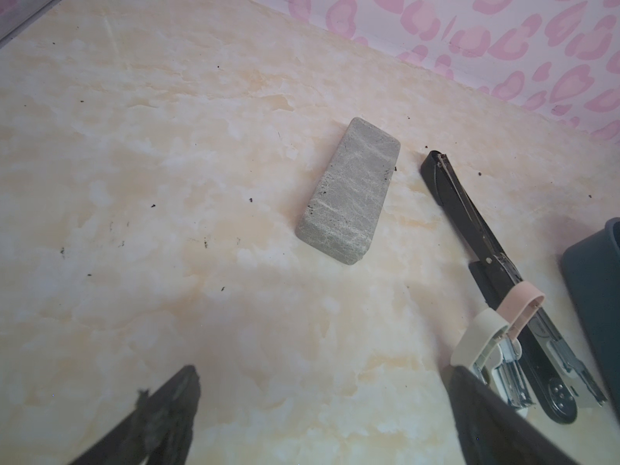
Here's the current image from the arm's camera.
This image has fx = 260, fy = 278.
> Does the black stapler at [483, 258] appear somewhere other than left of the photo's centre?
Yes.
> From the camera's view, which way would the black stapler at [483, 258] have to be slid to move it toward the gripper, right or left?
Left.
